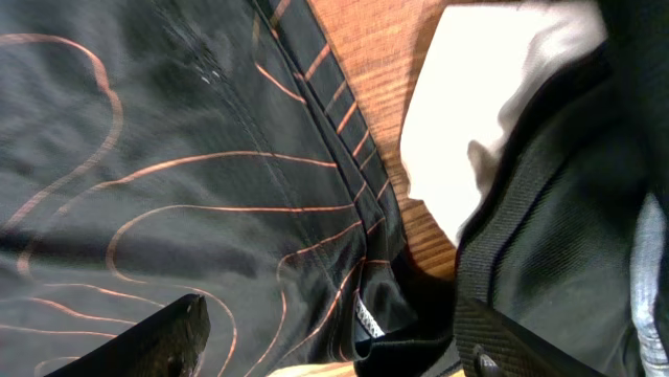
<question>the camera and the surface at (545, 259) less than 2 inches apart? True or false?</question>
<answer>false</answer>
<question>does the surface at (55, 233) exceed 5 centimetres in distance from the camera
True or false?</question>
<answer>true</answer>
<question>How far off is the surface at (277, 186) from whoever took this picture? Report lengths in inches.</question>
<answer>About 4.3 inches from the camera.</answer>
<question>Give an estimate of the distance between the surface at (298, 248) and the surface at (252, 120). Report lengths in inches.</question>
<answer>My estimate is 1.9 inches.</answer>
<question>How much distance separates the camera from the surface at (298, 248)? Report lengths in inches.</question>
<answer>About 4.8 inches.</answer>
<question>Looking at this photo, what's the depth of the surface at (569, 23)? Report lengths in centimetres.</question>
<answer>Roughly 8.4 centimetres.</answer>
